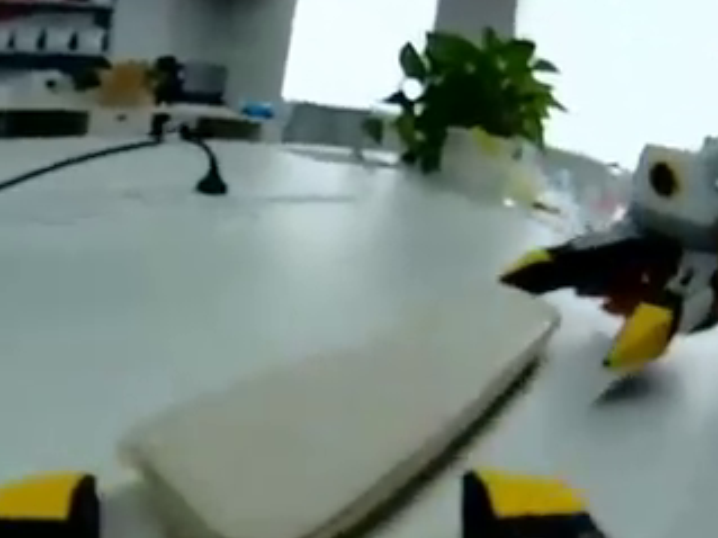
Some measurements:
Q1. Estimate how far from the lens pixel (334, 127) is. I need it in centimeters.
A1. 271.8 cm

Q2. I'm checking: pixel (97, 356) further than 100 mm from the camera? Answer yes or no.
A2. yes

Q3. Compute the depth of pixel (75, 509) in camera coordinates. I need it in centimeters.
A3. 7.0 cm

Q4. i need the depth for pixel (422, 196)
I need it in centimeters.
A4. 76.5 cm

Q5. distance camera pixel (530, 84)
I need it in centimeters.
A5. 89.0 cm

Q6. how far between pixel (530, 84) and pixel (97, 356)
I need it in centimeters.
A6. 95.7 cm

